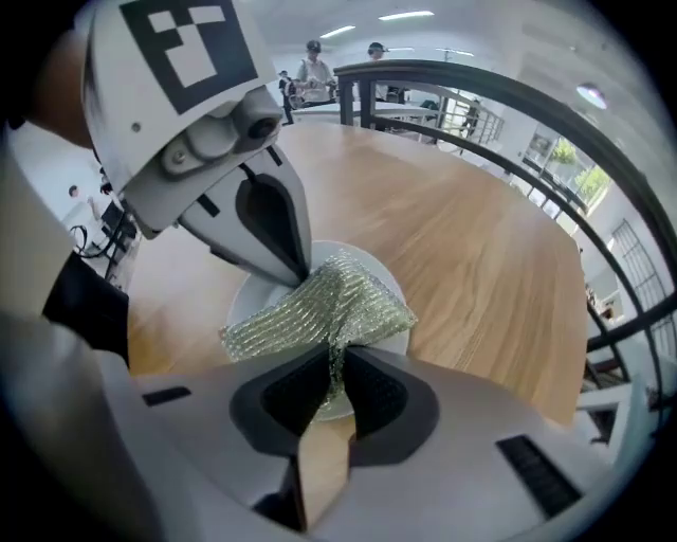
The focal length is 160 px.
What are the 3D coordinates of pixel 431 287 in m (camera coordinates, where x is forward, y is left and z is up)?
(0.171, -0.108, -0.027)

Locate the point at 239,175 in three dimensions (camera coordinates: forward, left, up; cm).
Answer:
(8.7, 6.6, 5.9)

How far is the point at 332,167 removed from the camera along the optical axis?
349mm

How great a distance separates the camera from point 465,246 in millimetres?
190

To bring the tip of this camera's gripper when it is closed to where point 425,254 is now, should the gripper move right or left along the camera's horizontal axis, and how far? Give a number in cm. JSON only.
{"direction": "right", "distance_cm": 12.0}

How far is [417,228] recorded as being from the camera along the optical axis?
0.217 m

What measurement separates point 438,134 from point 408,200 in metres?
0.478

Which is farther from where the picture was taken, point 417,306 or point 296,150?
point 296,150

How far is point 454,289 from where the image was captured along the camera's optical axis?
0.164 m

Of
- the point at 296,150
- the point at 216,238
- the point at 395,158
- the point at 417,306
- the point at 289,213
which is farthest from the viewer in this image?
the point at 296,150

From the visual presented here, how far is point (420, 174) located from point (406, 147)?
18.1 centimetres

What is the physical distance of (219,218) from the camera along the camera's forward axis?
0.276ft

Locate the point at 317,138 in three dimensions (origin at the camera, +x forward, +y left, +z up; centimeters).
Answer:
(52.0, 8.1, 49.1)

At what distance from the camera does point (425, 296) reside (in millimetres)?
167

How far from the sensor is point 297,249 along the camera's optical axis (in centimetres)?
13.4

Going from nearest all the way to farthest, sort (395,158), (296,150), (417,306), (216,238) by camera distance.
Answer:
(216,238) < (417,306) < (395,158) < (296,150)

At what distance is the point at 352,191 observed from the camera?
282mm

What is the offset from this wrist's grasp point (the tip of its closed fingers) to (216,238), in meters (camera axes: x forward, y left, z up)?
(-0.022, 0.069, 0.069)

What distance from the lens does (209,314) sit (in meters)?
0.177

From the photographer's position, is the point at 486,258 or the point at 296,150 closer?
the point at 486,258

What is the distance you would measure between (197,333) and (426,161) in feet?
1.902

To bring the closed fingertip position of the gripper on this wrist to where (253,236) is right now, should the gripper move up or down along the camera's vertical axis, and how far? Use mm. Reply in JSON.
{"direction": "up", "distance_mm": 72}

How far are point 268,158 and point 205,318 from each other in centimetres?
21.4

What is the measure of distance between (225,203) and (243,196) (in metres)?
0.013

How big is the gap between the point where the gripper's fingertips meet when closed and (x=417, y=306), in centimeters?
11.0

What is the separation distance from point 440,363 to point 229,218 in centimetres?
21.8

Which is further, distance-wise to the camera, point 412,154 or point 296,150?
point 296,150
